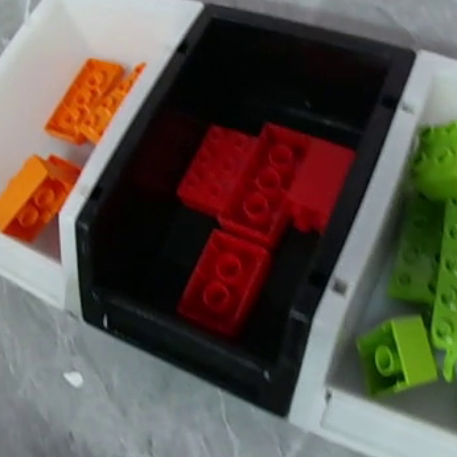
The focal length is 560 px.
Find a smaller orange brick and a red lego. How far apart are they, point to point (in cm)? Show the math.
Smaller orange brick: pixel (98, 75), depth ≈ 37.3 cm
Red lego: pixel (230, 274), depth ≈ 29.2 cm
Difference across the image ≈ 16.5 cm
Depth difference = 37.3 - 29.2 = 8.1 cm
Distance = sqrt(difference across the image^2 + depth difference^2) = sqrt(16.5^2 + 8.1^2) = 18.4 cm
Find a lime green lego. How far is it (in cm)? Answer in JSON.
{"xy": [398, 361], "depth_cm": 24.9}
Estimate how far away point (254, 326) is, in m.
0.295
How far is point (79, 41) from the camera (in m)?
0.361
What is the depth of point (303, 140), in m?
0.305
